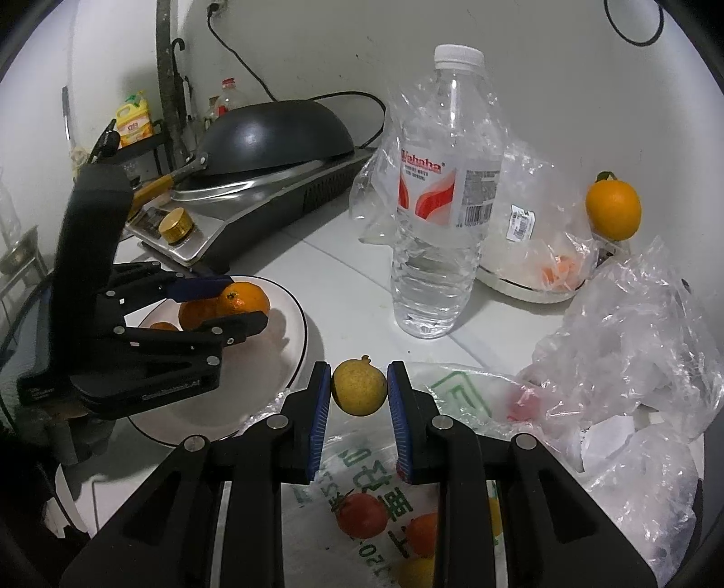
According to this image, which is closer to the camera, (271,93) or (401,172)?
(401,172)

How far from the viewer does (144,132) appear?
25.63 inches

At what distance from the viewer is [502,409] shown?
0.491 feet

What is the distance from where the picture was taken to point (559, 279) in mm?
216

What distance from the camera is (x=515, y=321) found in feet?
0.814

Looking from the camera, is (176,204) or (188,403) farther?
(176,204)

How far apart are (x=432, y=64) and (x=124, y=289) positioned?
0.545 m

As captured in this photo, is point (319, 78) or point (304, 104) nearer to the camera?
point (304, 104)

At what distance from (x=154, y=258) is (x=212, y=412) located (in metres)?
0.333

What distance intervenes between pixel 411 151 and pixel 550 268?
0.178 metres

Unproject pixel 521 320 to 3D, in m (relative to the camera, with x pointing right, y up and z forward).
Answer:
(0.166, -0.025, 0.249)

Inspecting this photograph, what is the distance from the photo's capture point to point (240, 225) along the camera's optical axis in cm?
28.4

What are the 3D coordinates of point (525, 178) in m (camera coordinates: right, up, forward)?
(0.161, 0.113, 0.217)

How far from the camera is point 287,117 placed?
0.355 metres

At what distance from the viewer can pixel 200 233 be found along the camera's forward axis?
255 mm

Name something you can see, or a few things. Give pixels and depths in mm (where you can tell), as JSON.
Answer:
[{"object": "water bottle", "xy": [439, 203]}, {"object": "tangerine", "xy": [241, 298], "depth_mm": 199}, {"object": "plastic bag", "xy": [362, 497], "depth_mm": 126}, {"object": "plate", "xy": [298, 326], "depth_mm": 214}, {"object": "small yellow fruit", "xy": [359, 391], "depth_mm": 112}]

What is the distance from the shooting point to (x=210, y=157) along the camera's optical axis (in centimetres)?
34.5

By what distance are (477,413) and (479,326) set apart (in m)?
0.109
